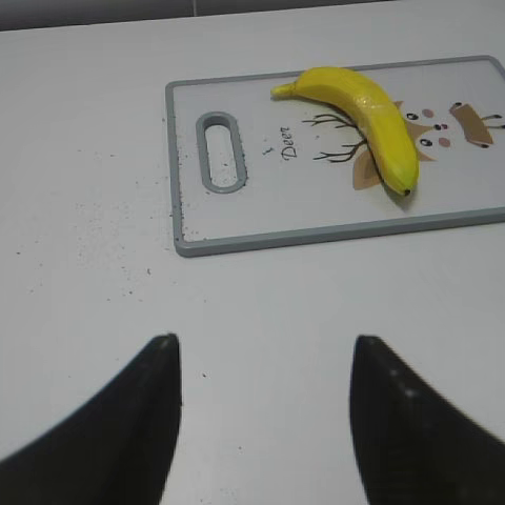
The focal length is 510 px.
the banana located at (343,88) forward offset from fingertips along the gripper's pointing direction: 40.3cm
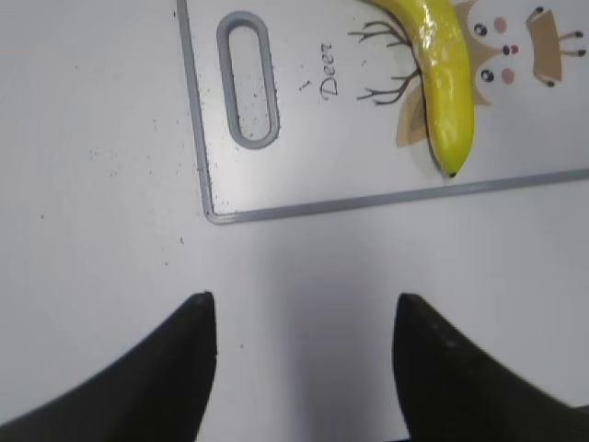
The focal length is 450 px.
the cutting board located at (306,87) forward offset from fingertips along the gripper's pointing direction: 26.9cm
